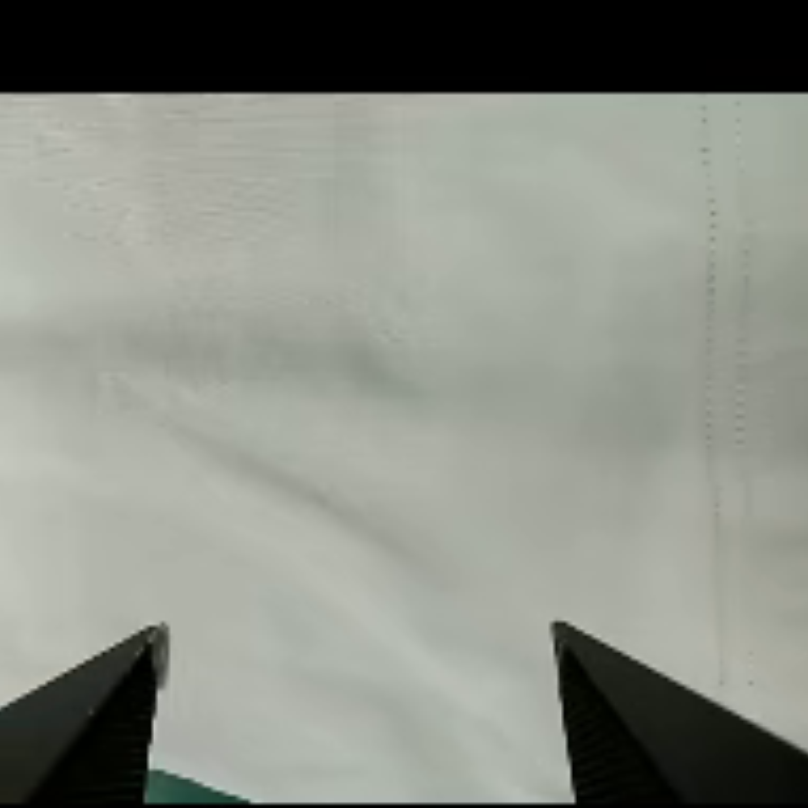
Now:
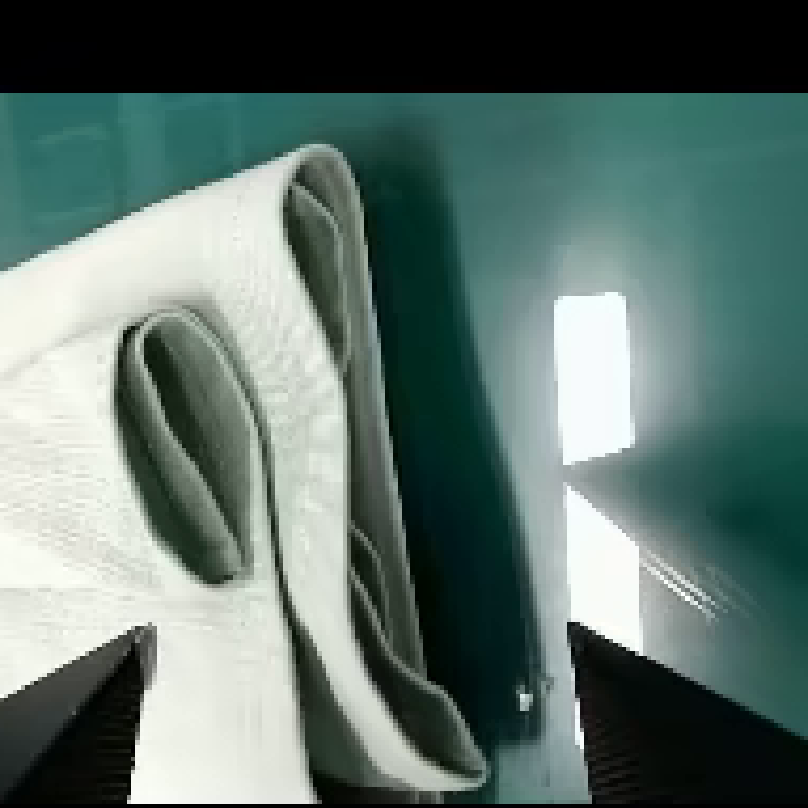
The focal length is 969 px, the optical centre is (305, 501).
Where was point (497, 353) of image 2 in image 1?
out of view
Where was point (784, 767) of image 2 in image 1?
on the gripper
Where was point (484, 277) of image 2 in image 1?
out of view
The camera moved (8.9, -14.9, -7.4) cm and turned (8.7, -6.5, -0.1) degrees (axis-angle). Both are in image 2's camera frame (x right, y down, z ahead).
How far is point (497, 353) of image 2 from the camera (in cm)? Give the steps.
Match in image 1: out of view, so can't triangulate
Depth ≈ 19.5 cm
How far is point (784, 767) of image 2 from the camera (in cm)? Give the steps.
Match in image 1: it moves with the camera, so can't triangulate
Depth ≈ 10.9 cm
